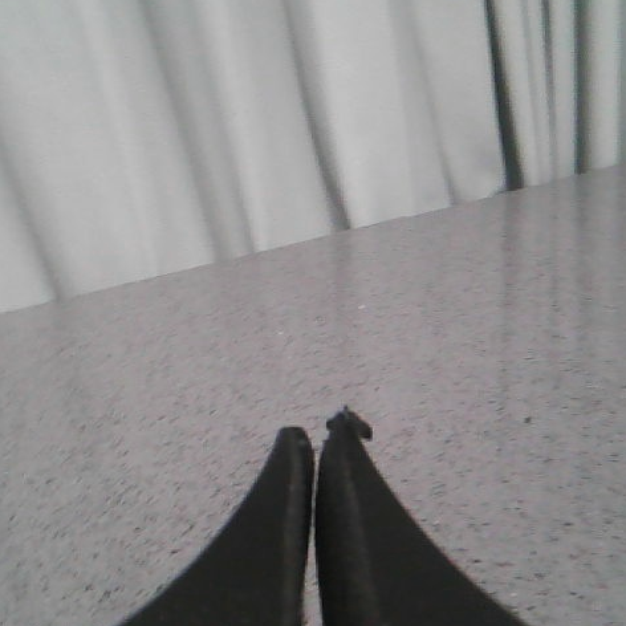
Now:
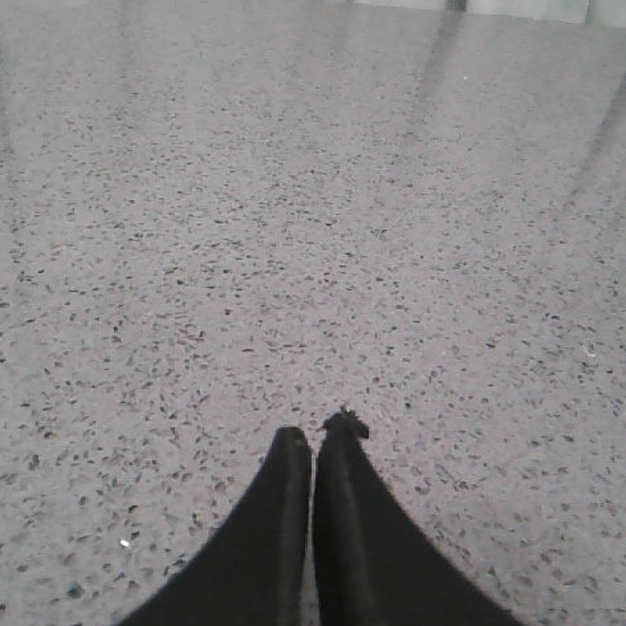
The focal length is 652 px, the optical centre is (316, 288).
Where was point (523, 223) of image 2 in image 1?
[431, 454]
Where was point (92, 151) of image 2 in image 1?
[50, 509]
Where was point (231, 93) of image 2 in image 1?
[163, 393]
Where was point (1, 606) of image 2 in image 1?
out of view
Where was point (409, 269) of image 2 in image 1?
hidden
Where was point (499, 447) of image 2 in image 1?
out of view
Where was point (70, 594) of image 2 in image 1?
out of view
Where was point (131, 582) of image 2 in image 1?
out of view
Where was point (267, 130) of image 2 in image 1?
[199, 426]
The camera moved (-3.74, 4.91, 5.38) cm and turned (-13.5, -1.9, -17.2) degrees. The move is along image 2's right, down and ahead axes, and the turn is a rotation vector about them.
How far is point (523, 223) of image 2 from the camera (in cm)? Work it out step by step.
In image 1: (431, 454)
Lens distortion: small
Without the rotation = (431, 454) rotated by (13.5, 1.9, 17.2) degrees = (418, 328)
Disparity in x = 418 - 523 = -105 px
Pixels from centre = 418 - 316 = 102 px
Depth = (focal length * move right - pixels from centre * move ahead) / disparity = (652 * (-3.74) - 102 * 5.38) / (-105) = (-2438.48 - 548.76) / (-105) = -2987.24 / (-105) = 28.4 cm
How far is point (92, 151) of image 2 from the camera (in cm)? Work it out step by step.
In image 1: (50, 509)
Lens distortion: small
Without the rotation = (50, 509) rotated by (13.5, 1.9, 17.2) degrees = (55, 268)
Disparity in y = 268 - 151 = 117 px
Pixels from centre = 268 - 288 = -20 px
Depth = (focal length * move down - pixels from centre * move ahead) / disparity = (652 * 4.91 - (-20) * 5.38) / 117 = (3201.32 - (-107.6)) / 117 = 3308.92 / 117 = 28.3 cm
